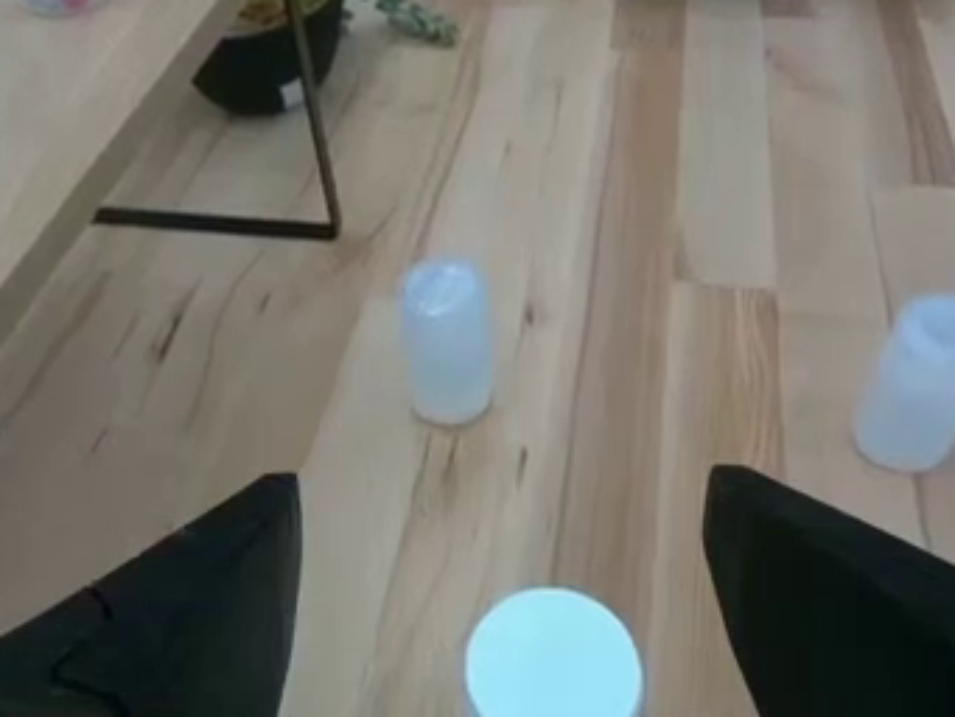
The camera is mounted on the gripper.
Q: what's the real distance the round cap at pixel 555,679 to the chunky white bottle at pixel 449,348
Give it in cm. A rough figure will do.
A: 15 cm
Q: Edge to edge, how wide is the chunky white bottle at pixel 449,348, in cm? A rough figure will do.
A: 3 cm
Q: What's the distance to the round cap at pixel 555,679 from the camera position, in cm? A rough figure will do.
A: 20 cm
